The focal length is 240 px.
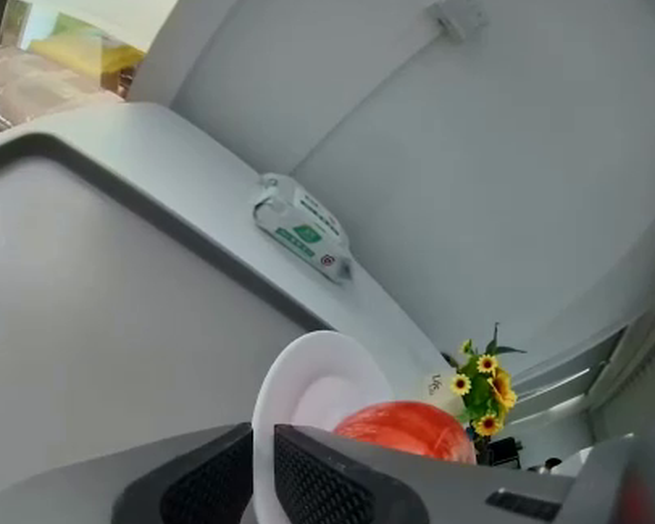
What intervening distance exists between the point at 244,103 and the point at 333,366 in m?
0.508

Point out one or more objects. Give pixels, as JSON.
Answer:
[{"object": "apple", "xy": [408, 429]}]

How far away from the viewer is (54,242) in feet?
0.314

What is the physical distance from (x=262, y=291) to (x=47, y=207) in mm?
191

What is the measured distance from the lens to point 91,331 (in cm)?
9.0

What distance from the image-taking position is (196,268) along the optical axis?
7.09 inches

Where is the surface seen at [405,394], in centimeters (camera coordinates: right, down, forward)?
(15.0, 22.7, 40.0)

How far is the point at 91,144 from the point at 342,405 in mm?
352

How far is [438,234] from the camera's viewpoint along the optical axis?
0.692 meters

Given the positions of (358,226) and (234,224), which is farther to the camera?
(358,226)

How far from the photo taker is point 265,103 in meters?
0.447

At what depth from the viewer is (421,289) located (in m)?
0.822

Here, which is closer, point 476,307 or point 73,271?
point 73,271

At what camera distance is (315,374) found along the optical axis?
0.442ft

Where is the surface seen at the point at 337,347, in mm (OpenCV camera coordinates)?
(8, 53, 148)

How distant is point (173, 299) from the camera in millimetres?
148

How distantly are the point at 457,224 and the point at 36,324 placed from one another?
804 millimetres

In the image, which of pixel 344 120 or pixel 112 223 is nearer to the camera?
pixel 112 223
